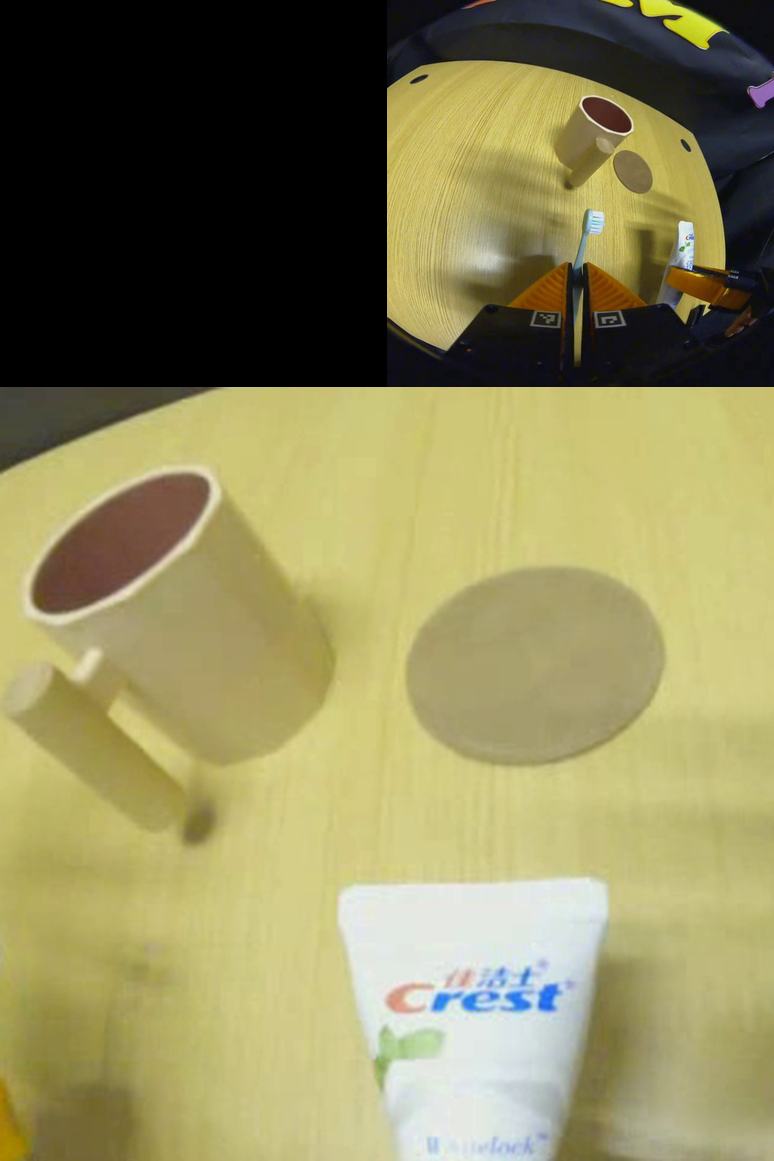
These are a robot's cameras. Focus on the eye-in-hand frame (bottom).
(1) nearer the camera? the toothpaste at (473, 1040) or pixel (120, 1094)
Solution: The toothpaste at (473, 1040).
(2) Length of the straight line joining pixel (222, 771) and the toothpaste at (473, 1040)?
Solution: ~7.7 inches.
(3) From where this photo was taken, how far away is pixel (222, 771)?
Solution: ~11.6 inches.
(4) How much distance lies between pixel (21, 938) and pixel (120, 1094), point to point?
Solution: ~3.6 inches.
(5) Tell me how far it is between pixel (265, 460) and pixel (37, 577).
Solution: ~9.4 inches.
